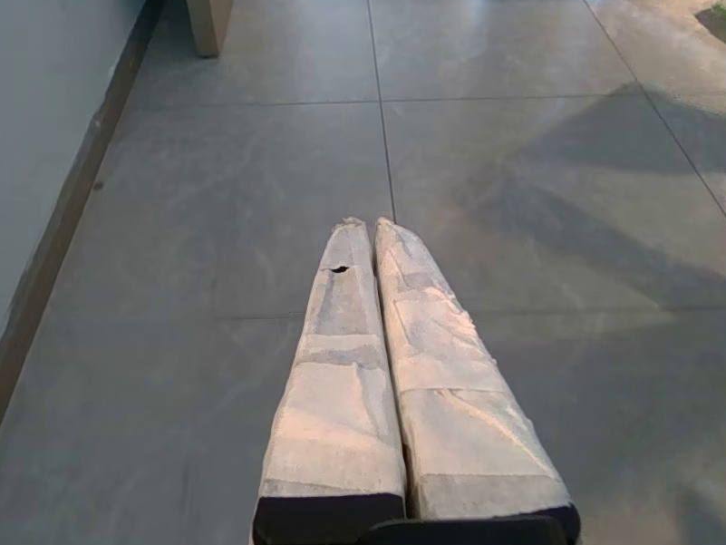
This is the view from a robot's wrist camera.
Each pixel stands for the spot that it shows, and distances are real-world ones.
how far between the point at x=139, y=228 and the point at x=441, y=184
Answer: The Euclidean distance from the point at x=139, y=228 to the point at x=441, y=184 measures 57.1 centimeters.
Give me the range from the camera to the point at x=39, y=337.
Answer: From where the picture was taken, the point at x=39, y=337 is about 88.1 centimeters away.
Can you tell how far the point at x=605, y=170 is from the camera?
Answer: The range from the camera to the point at x=605, y=170 is 118.2 centimeters.
